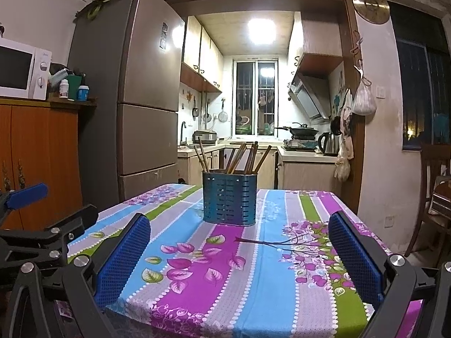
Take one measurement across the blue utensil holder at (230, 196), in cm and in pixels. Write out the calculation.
Real span ~ 14.0 cm
Edges: (203, 196), (256, 199)
Span in pixels = sqrt((256 - 203)**2 + (199 - 196)**2) = 53 px
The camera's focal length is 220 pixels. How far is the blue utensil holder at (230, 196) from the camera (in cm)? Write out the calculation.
Depth = focal length * real span / span in pixels = 220 * 14.0 / 53 = 58.1 cm
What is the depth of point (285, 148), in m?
2.470
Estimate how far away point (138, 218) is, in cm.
10.2
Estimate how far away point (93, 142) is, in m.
1.007
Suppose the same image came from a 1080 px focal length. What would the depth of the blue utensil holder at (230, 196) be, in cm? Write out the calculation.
Depth = focal length * real span / span in pixels = 1080 * 14.0 / 53 = 285.3 cm
